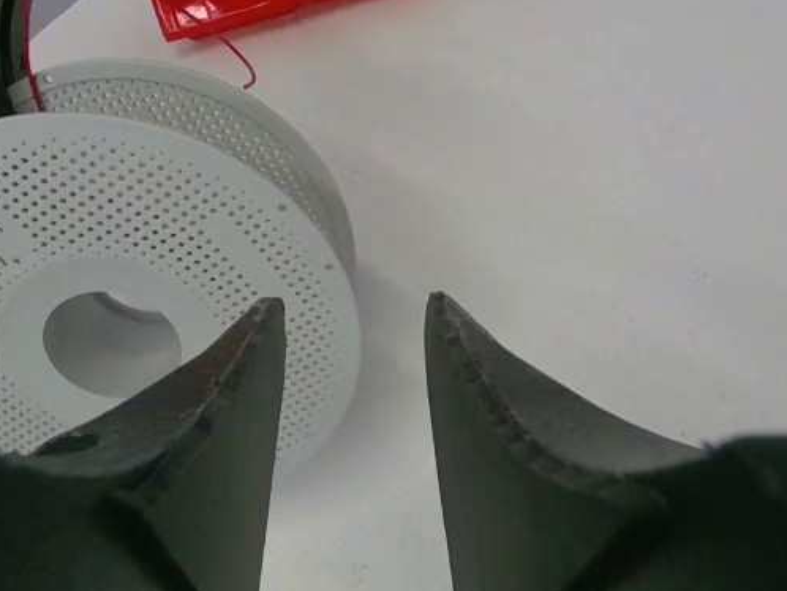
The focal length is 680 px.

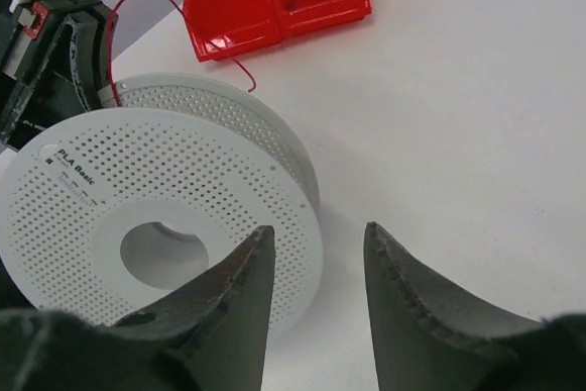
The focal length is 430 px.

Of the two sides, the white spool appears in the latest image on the left.
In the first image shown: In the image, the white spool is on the left.
